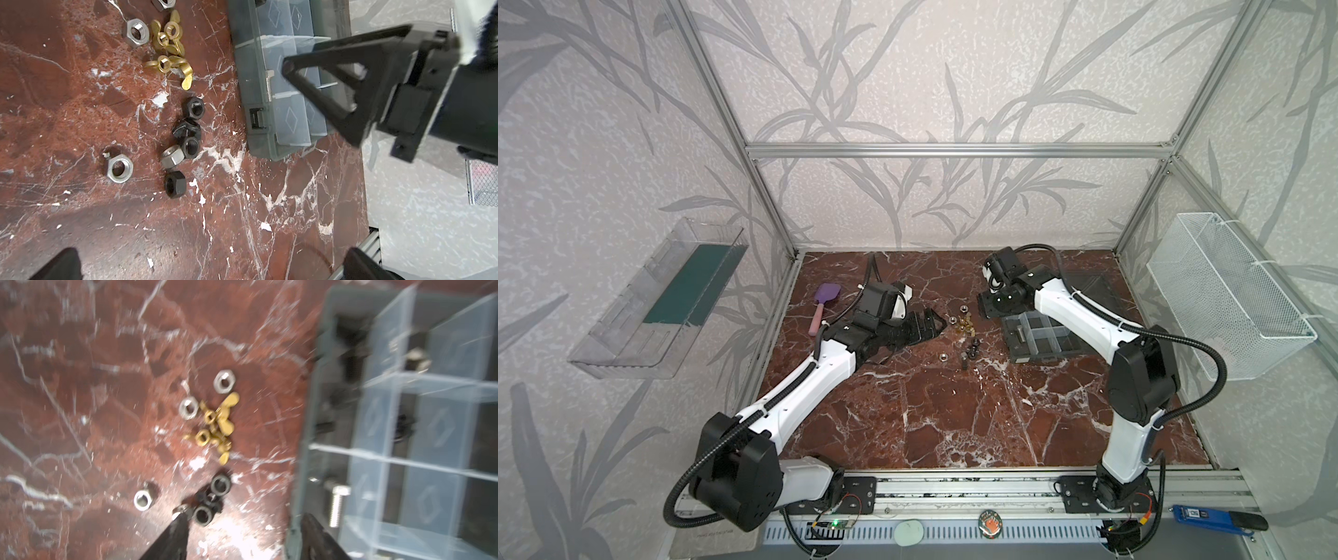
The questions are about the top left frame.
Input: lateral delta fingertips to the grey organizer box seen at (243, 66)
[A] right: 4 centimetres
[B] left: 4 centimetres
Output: [A] right: 4 centimetres
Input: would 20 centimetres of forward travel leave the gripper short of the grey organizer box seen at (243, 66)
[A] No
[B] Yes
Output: [B] Yes
